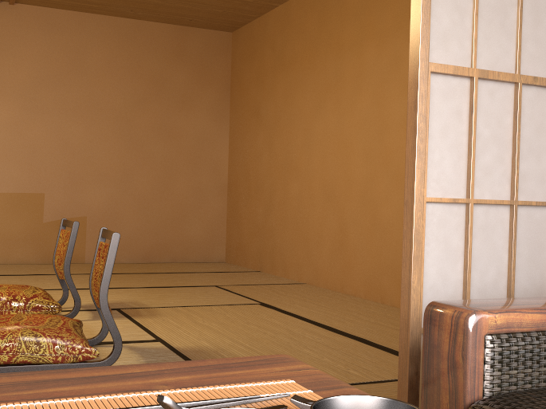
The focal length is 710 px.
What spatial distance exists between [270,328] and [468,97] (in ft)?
5.59

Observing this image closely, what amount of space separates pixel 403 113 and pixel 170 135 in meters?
3.34

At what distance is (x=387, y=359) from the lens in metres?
3.13

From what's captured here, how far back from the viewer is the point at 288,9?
6397 millimetres

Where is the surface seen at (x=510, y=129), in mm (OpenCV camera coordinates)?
(958, -302, 2853)

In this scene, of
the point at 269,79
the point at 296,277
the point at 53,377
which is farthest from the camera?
the point at 269,79

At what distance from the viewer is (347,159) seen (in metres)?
5.37

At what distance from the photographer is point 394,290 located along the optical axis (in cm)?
477

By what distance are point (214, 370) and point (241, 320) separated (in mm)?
3299

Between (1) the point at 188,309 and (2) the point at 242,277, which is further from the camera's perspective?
(2) the point at 242,277

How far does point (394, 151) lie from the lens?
480 cm

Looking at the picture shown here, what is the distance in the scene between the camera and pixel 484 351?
1.13m

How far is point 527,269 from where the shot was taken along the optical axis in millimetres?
3133

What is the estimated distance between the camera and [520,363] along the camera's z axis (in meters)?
1.15

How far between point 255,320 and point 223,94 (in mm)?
4088

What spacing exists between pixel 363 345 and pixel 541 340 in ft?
7.57

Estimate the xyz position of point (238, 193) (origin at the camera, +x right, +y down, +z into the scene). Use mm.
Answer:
(-359, -117, 7400)

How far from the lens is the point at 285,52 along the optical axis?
21.1ft

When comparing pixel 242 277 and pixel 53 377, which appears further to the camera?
pixel 242 277

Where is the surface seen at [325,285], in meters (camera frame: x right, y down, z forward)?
(0.42, 0.64, 5.64)

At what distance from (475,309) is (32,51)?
6526 mm

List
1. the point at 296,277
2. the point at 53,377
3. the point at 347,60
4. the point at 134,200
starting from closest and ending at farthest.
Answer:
the point at 53,377 → the point at 347,60 → the point at 296,277 → the point at 134,200
